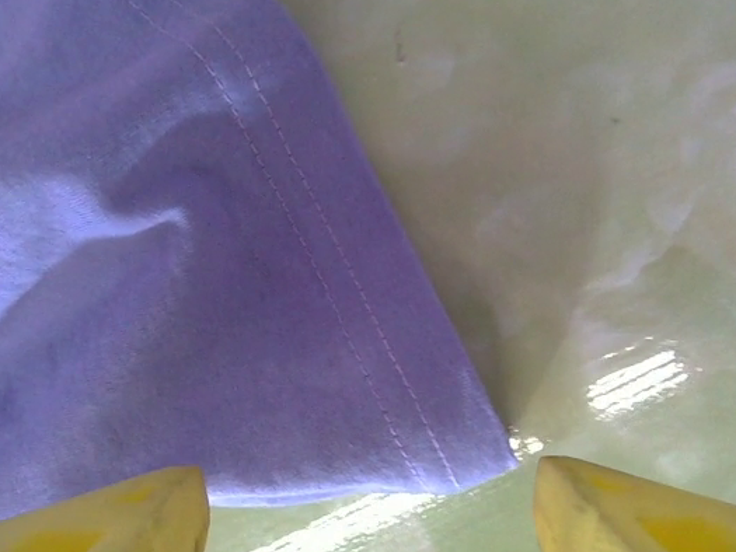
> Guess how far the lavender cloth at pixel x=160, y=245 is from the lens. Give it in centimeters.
It's 12.0 centimeters away.
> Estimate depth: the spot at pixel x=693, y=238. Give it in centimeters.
Somewhere near 11.1 centimeters.
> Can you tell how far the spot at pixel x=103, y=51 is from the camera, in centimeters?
It's about 11.7 centimeters away.
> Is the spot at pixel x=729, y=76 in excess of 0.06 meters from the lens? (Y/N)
Y
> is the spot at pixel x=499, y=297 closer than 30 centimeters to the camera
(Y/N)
Y
